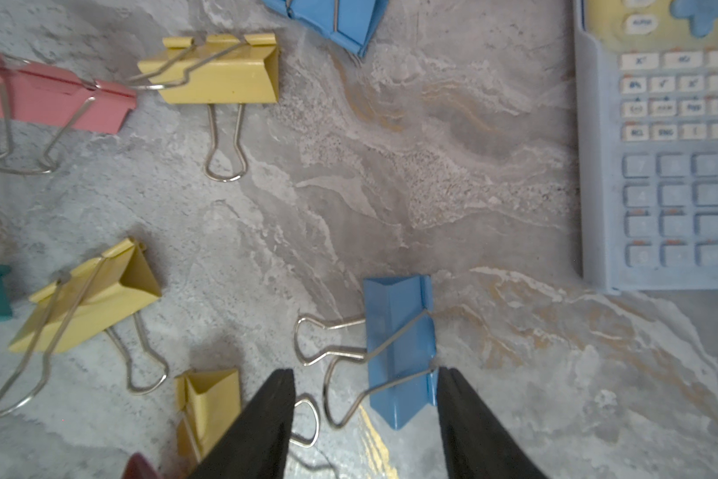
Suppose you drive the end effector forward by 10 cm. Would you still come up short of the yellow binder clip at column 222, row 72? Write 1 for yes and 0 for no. 0
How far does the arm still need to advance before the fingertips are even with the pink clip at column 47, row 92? 5.2 cm
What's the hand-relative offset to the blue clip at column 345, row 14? left by 1.1 cm, up by 10.3 cm, forward by 8.4 cm
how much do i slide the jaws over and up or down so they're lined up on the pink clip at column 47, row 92 left by 11.8 cm, up by 7.8 cm
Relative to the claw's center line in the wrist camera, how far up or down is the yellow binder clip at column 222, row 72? up by 8.3 cm
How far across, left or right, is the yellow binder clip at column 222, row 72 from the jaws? left by 6.2 cm
